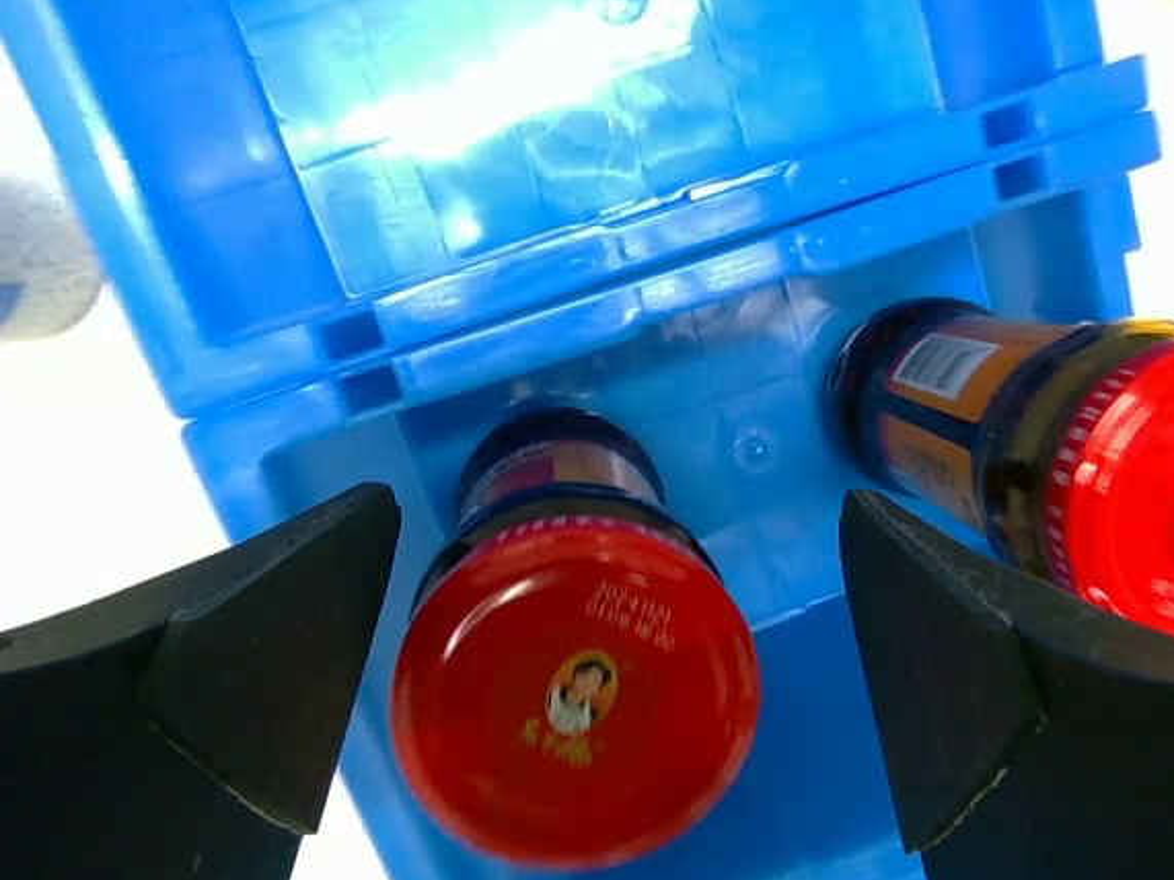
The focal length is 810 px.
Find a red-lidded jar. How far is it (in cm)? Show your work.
Pixel: (578, 675)
Opposite edges: (422, 590), (758, 714)
Size in pixels = sqrt((758 - 422)**2 + (714 - 590)**2) = 358 px
Real size ~ 6.1 cm
Depth = focal length * real size / size in pixels = 810 * 6.1 / 358 = 13.8 cm
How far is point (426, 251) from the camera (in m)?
0.254
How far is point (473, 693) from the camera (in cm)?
13.0
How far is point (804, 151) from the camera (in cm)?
26.2
